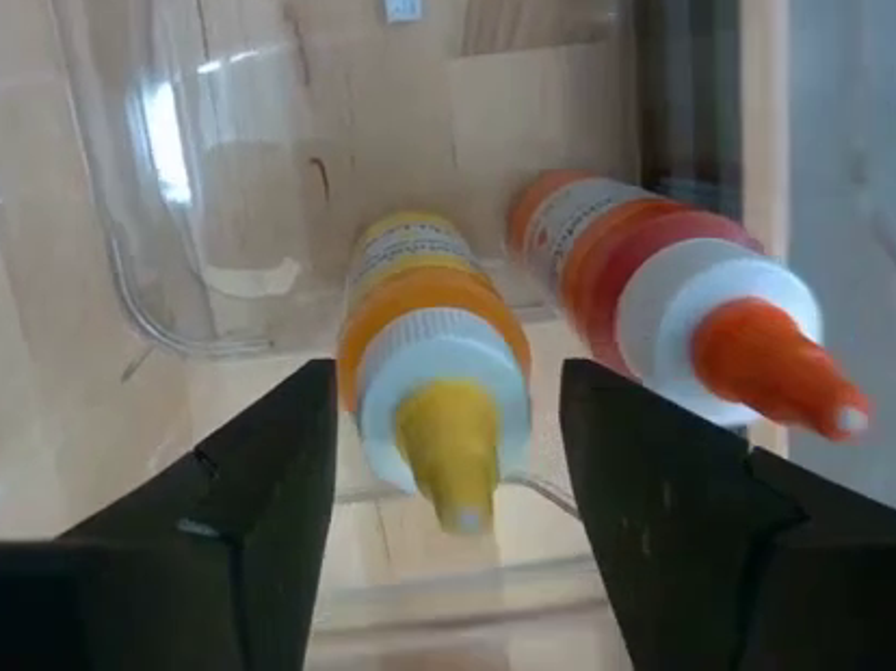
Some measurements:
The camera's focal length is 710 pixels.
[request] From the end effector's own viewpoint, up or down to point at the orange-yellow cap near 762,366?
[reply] Up
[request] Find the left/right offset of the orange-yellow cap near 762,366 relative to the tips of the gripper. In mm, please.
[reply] Right by 40 millimeters
